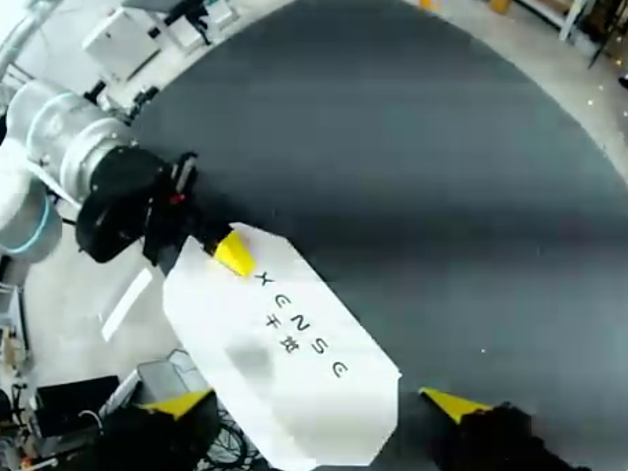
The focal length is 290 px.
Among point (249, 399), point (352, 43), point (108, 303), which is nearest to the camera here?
point (249, 399)

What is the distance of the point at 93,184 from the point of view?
19.8 centimetres

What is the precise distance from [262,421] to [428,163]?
35.3 centimetres

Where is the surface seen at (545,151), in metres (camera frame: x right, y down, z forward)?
(0.350, -0.148, 0.325)

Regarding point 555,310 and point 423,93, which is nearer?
point 555,310

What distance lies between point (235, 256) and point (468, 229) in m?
0.273

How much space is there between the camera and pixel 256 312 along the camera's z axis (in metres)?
0.240

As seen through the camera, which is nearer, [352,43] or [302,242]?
[302,242]

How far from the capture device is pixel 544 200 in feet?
1.015

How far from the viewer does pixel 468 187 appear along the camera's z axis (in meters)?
0.338

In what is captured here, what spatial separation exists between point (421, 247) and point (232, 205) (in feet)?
0.862

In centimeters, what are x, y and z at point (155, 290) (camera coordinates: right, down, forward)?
(-81.0, 25.4, 129.6)

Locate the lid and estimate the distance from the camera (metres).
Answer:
(282, 344), 0.230 metres

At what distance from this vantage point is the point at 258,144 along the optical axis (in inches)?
16.66

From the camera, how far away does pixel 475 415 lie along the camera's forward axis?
0.064m

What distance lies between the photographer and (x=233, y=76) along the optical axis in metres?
0.486

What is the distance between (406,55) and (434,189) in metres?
0.268

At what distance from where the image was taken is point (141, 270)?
135.3 cm
